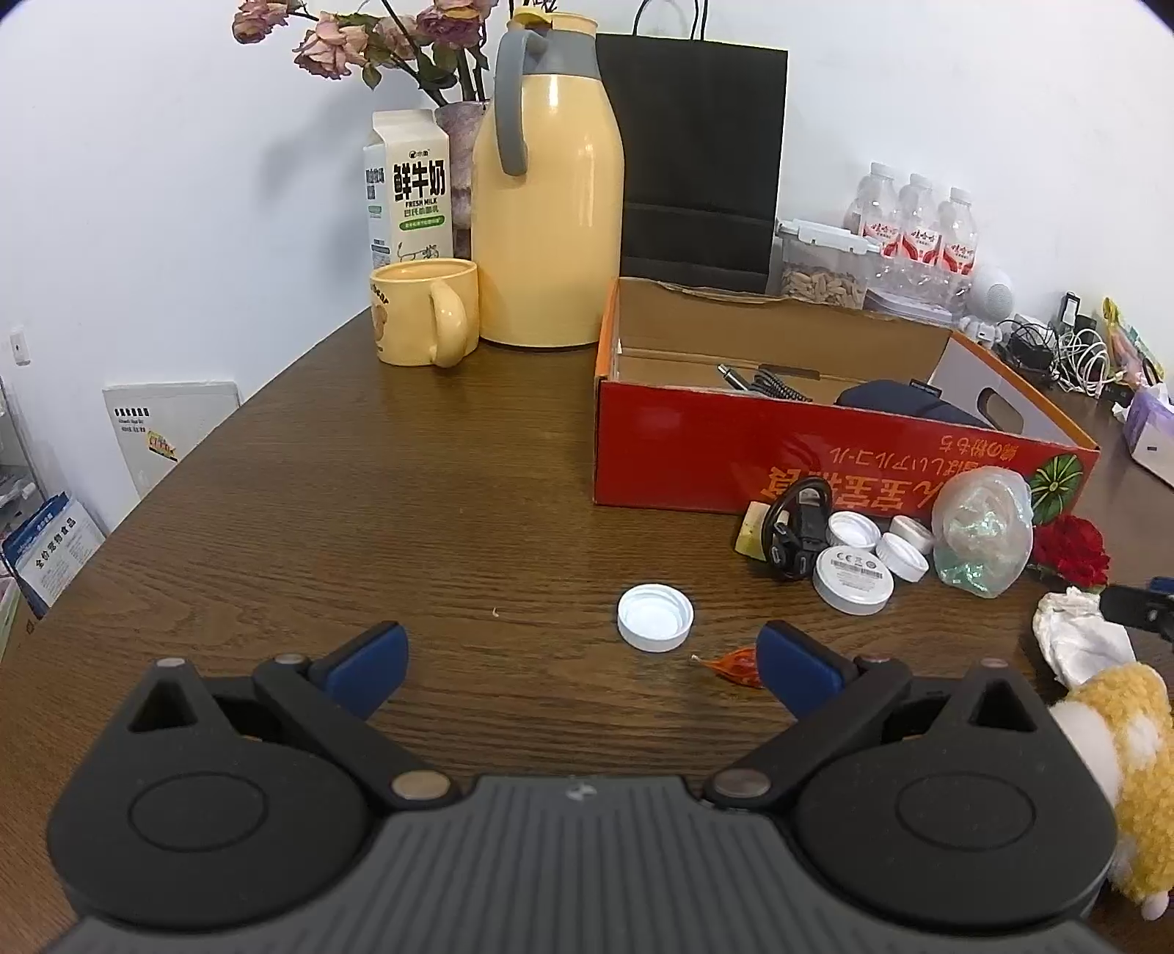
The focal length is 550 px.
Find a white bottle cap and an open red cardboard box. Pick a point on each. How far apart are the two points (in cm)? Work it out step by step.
White bottle cap: at (656, 616), depth ≈ 21.5 cm
Open red cardboard box: at (807, 456), depth ≈ 25.6 cm
Offset across the image ≈ 10.6 cm
Depth offset = 25.6 - 21.5 = 4.1 cm
Distance = √(offset across the image² + depth offset²) = √(10.6² + 4.1²) = 11.4 cm
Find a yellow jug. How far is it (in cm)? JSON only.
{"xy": [547, 191], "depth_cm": 40.4}
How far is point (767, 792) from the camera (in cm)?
5.8
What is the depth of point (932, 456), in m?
0.248
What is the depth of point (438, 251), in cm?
53.2
